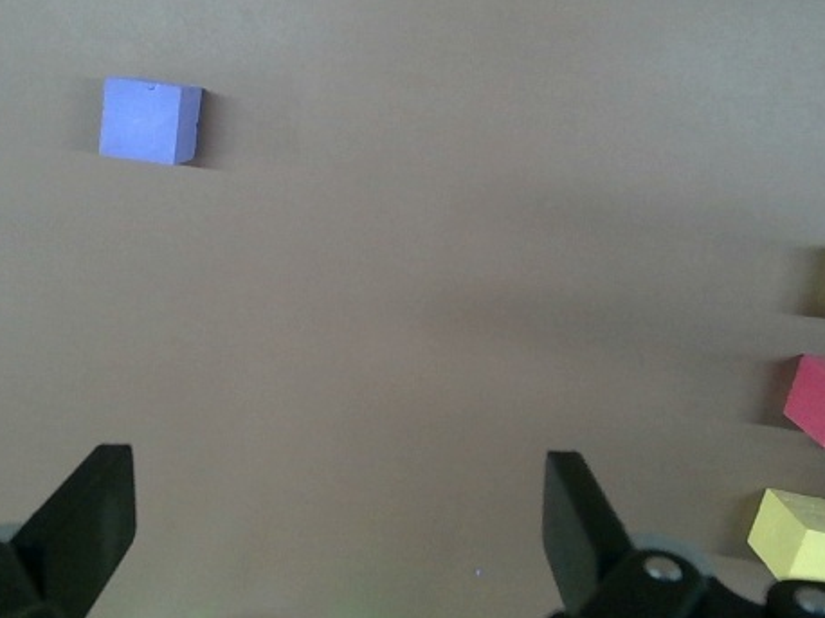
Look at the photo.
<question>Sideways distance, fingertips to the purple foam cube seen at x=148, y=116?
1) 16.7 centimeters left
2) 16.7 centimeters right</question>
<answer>1</answer>
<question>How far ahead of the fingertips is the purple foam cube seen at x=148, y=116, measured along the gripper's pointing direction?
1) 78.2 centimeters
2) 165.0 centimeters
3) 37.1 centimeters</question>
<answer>3</answer>
